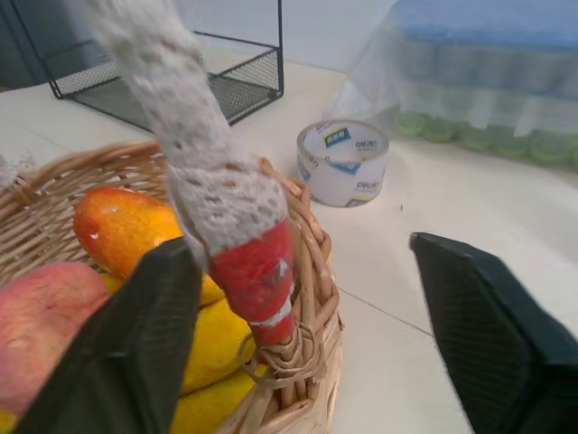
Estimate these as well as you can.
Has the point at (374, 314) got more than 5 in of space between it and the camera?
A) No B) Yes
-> B
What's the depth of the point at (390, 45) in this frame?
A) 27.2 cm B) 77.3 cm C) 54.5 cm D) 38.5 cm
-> D
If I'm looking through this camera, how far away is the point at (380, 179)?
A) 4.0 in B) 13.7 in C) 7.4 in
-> B
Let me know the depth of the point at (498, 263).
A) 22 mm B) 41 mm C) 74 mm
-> C
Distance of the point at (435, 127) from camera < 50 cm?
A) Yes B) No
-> A
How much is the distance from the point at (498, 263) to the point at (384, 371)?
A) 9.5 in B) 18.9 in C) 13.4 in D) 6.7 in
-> D
